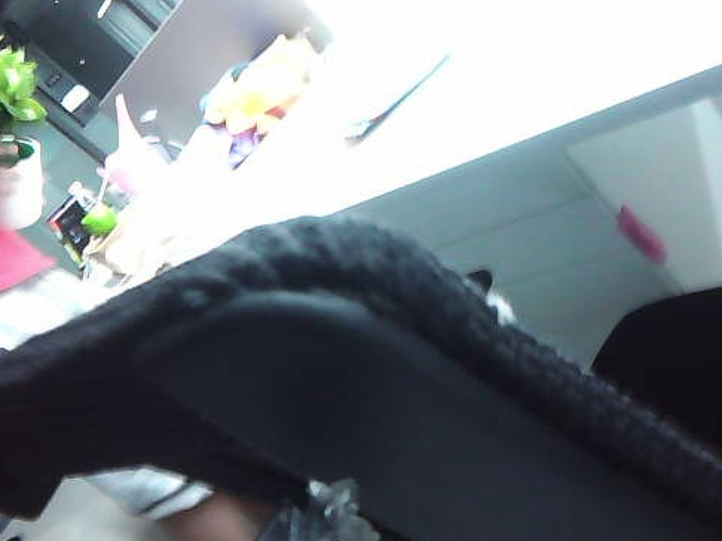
how far apart the surface at (597, 104) and the surface at (216, 73)
Report lengths in feet. A rough figure will do. Answer: 5
Tell me the distance from the viewpoint to the table @ (657, 26). Report lengths in feet. A rough figure will do. Answer: 2
What distance separates the surface at (216, 73) from the camera in feet? A rough figure will do. Answer: 6
